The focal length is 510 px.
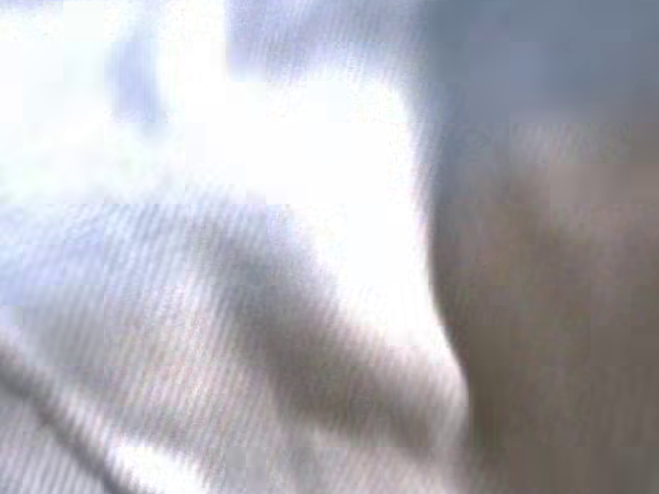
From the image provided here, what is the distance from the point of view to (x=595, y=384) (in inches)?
2.97

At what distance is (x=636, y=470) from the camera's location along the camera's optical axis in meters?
0.071

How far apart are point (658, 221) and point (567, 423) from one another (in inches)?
1.39

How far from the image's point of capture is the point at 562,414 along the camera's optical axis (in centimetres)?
7.4

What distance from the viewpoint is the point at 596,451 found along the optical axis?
0.073 metres

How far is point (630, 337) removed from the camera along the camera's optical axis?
0.077 meters

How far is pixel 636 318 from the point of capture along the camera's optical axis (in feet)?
0.254

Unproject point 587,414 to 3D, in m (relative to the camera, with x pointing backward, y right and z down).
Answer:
(-0.074, 0.038, 0.025)

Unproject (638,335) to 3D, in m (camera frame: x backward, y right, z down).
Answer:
(-0.077, 0.047, 0.014)

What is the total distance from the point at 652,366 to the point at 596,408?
1.1cm

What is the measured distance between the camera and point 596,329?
0.078m

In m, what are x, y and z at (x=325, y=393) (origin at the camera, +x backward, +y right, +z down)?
(-0.069, -0.001, 0.020)

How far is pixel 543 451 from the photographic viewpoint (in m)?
0.073

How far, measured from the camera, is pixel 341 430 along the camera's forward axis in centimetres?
6.9
